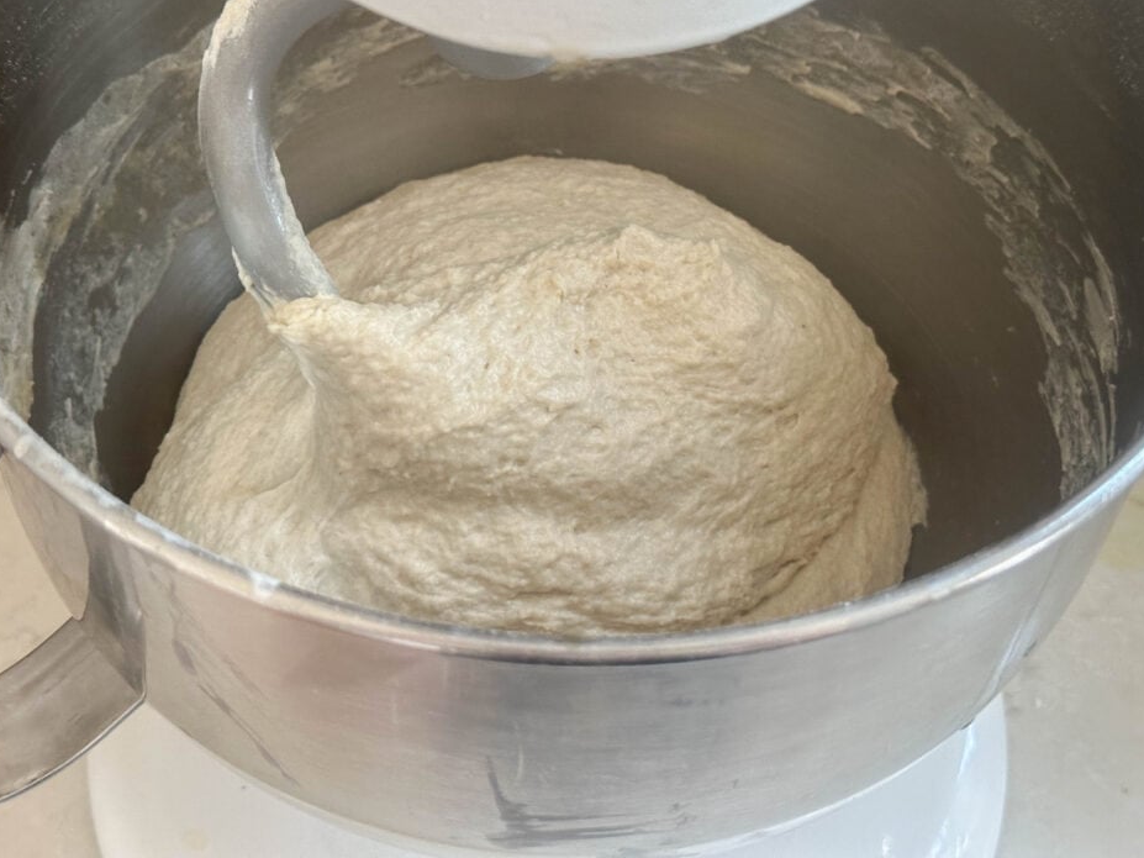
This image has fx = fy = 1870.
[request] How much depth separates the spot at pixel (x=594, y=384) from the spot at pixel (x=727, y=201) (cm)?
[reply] 6.9 centimetres.
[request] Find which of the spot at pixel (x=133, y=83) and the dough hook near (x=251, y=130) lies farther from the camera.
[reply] The spot at pixel (x=133, y=83).
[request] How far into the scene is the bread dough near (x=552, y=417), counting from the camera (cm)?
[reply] 42.9 centimetres.
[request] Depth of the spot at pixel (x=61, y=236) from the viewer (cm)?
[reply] 42.7 centimetres.
